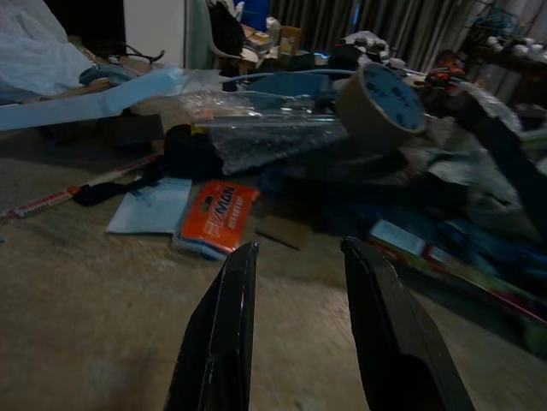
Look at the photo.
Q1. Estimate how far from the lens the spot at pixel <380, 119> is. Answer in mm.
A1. It's 283 millimetres away.

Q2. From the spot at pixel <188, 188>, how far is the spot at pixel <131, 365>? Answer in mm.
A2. Somewhere around 160 millimetres.

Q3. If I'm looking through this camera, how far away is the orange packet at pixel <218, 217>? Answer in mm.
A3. 265 millimetres or so.

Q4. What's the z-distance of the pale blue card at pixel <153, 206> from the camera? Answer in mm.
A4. Roughly 272 millimetres from the viewpoint.

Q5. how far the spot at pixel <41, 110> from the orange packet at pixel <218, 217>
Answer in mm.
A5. Just about 177 millimetres.

